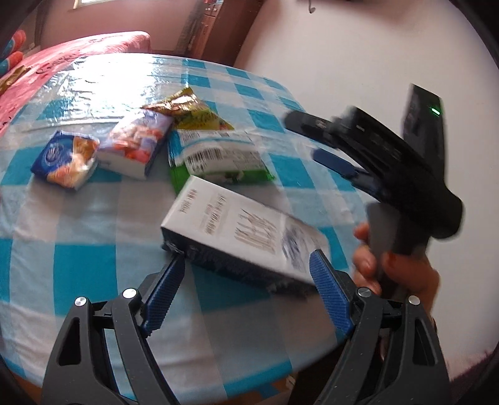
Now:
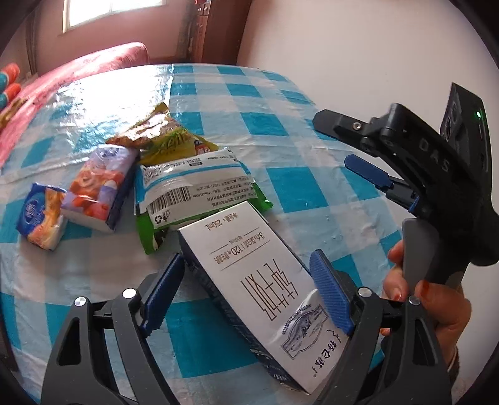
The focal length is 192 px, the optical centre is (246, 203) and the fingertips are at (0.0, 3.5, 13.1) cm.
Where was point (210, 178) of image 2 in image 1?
[235, 147]
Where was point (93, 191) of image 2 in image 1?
[135, 140]
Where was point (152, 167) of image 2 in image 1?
[190, 131]
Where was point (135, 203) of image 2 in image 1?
[170, 158]
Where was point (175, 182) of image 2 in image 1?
[211, 144]
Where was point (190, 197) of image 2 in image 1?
[221, 157]
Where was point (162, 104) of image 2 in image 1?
[189, 88]
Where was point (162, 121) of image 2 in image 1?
[193, 101]
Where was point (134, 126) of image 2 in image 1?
[166, 100]
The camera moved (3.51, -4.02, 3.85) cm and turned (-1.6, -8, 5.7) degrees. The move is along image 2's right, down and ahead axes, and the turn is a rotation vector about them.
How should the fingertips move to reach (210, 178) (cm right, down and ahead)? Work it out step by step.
Match in image 1: (235, 147)
Lens distortion: small
Corrected for the turn = (235, 147) rotated by (1.6, 8, -5.7) degrees = (256, 141)
Shift in x = 256 - 210 = 46 px
Pixels from centre = 256 - 246 = 10 px
Depth = (focal length * move right - pixels from centre * move ahead) / shift = (192 * 3.51 - 10 * 3.85) / 46 = (673.92 - 38.5) / 46 = 635.42 / 46 = 13.8 cm
Right of the camera = (x - centre x) * depth / focal length = (210 - 246) * 13.8 / 192 = -2.6 cm
Down from the camera = (y - centre y) * depth / focal length = (178 - 203) * 13.8 / 192 = -1.8 cm
From the fingertips = (right, down, depth) - fingertips = (-2.6, -1.8, 13.8) - (0.0, 3.5, 13.1) = (-2.6, -5.3, 0.7) cm
Between the fingers? no
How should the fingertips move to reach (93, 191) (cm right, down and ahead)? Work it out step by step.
Match in image 1: (135, 140)
Lens distortion: too large to triangulate
Depth by eye ≈ 11.1 cm
Right of the camera ≈ -11.7 cm
Down from the camera ≈ -1.0 cm
From the fingertips = (right, down, depth) - fingertips = (-11.7, -1.0, 11.1) - (0.0, 3.5, 13.1) = (-11.7, -4.5, -2.0) cm
Between the fingers? no
